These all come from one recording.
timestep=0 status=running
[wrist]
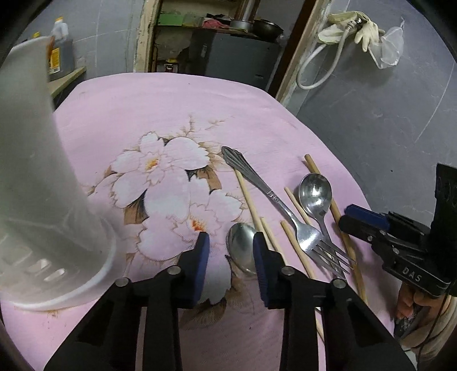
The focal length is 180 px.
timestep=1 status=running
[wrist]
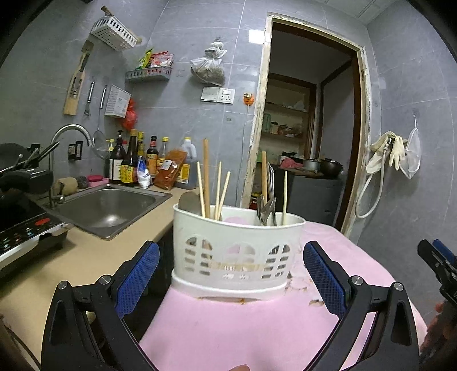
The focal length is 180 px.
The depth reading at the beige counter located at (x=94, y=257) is 0.23 meters.
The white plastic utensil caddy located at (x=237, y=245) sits 0.21 meters from the camera.
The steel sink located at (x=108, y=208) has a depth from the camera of 0.65 meters.
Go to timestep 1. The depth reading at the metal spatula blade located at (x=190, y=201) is 0.24 meters.
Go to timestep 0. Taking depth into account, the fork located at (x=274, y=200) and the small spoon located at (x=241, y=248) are 0.06 meters apart.
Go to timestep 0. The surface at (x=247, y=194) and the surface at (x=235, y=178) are 0.02 meters apart.
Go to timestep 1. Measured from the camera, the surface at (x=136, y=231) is 0.37 meters away.
